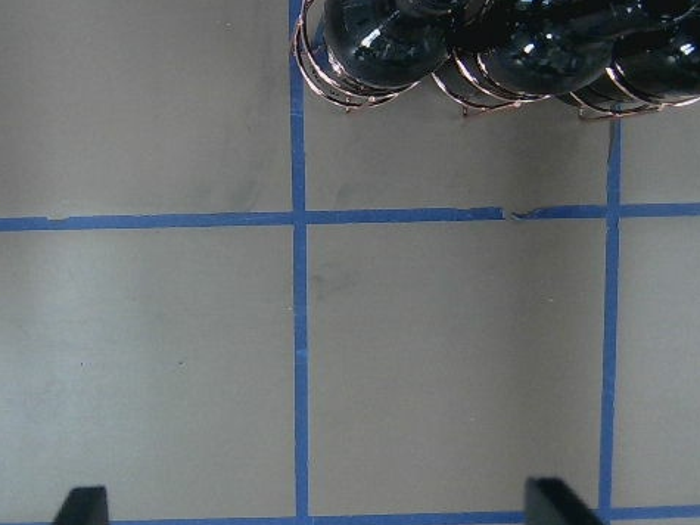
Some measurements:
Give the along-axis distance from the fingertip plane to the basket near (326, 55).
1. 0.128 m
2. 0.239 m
2

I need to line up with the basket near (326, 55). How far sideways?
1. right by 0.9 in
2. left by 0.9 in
1

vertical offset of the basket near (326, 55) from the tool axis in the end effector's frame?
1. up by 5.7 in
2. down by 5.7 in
1

